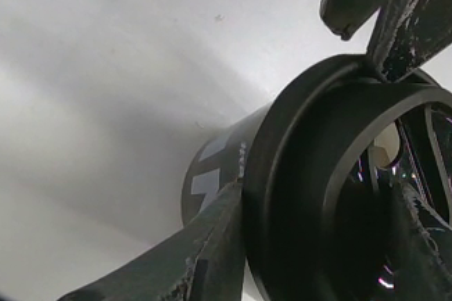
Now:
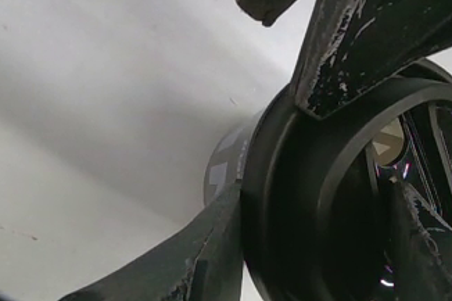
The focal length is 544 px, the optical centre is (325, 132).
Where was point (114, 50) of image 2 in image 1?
[74, 75]
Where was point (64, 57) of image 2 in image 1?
[20, 85]
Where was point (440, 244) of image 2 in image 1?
on the gripper
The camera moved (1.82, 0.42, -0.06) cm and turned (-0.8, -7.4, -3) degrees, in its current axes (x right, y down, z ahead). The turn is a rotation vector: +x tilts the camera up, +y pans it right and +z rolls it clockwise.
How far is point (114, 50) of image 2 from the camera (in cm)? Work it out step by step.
In image 1: (74, 75)
Lens distortion: small
Corrected for the turn = (74, 75) rotated by (0.8, 7.4, 3) degrees = (158, 60)
Disparity in x = 158 - 114 = 44 px
Pixels from centre = 158 - 325 = -167 px
Depth = (focal length × move right - pixels from centre × move ahead) / disparity = (544 × 1.82 - (-167) × (-0.06)) / 44 = (990.08 - 10.02) / 44 = 980.06 / 44 = 22.3 cm
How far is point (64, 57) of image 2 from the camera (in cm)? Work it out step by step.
In image 1: (20, 85)
Lens distortion: small
Corrected for the turn = (20, 85) rotated by (0.8, 7.4, 3) degrees = (109, 67)
Disparity in x = 109 - 64 = 45 px
Pixels from centre = 109 - 325 = -216 px
Depth = (focal length × move right - pixels from centre × move ahead) / disparity = (544 × 1.82 - (-216) × (-0.06)) / 45 = (990.08 - 12.96) / 45 = 977.12 / 45 = 21.7 cm
